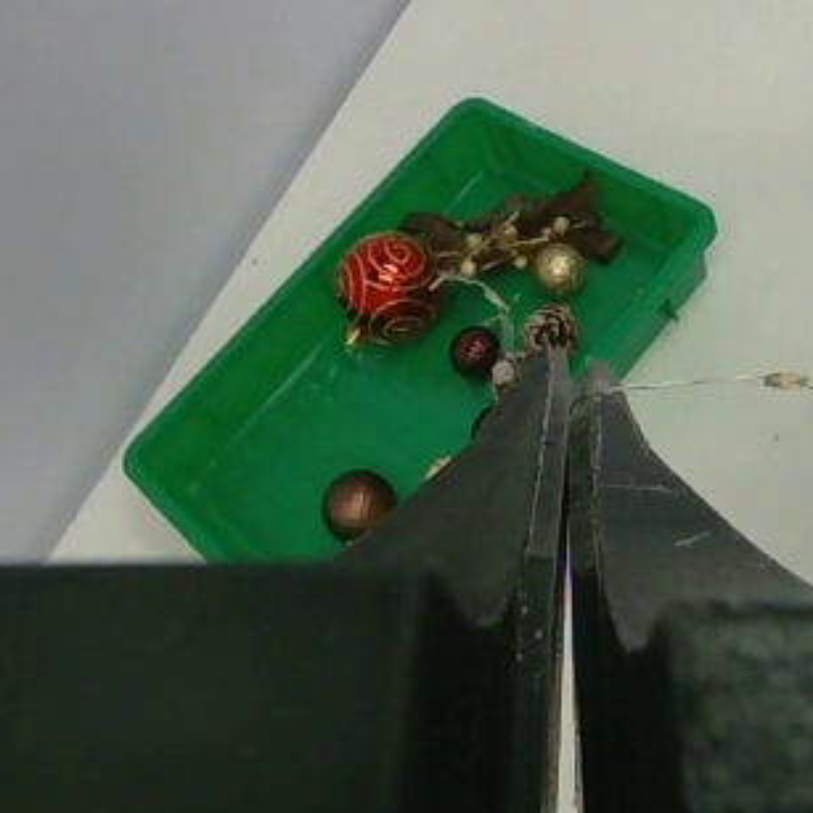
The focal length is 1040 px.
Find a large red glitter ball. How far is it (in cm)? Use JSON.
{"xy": [390, 279], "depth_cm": 71.9}
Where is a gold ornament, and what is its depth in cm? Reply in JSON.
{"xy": [560, 266], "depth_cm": 72.7}
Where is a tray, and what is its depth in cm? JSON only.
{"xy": [289, 411], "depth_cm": 75.7}
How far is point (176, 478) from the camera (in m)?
0.726
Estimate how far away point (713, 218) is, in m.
0.682
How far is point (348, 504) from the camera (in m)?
0.655
